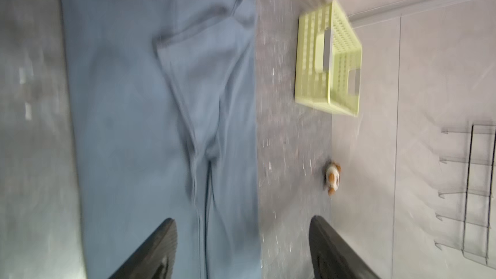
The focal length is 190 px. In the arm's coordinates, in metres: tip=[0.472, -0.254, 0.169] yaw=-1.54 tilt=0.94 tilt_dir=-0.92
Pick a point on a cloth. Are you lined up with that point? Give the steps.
Cloth: at (160, 15)
Spot straight below the gripper: (129, 176)
Gap right in the image ≈ 0.027 m
Gap up in the image ≈ 0.162 m
Image right, in the arm's axes = (cos(yaw), sin(yaw)) = (cos(-1.54), sin(-1.54)) = (0.031, -1.000)
Image up, in the arm's axes = (-sin(yaw), cos(yaw)) = (1.000, 0.031)
Move = gap right × image right + gap up × image up = 0.027 × (0.031, -1.000) + 0.162 × (1.000, 0.031) = (0.163, -0.022) m
Target = tip + move = (0.472, -0.254) + (0.163, -0.022) = (0.635, -0.276) m
Length of the move = √(0.163² + (-0.022)²) = 0.164 m
Lined up (within 0.02 m)? 0.164 ≥ 0.02, so no
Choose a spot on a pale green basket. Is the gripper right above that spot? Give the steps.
Pale green basket: at (327, 67)
Spot straight below the gripper: (129, 176)
Gap right in the image ≈ 0.332 m
Gap up in the image ≈ 0.157 m
Image right, in the arm's axes = (cos(yaw), sin(yaw)) = (cos(-1.54), sin(-1.54)) = (0.031, -1.000)
Image up, in the arm's axes = (-sin(yaw), cos(yaw)) = (1.000, 0.031)
Move = gap right × image right + gap up × image up = 0.332 × (0.031, -1.000) + 0.157 × (1.000, 0.031) = (0.167, -0.327) m
Target = tip + move = (0.472, -0.254) + (0.167, -0.327) = (0.639, -0.581) m
Length of the move = √(0.167² + (-0.327)²) = 0.367 m
Lined up (within 0.02 m)? 0.367 ≥ 0.02, so no
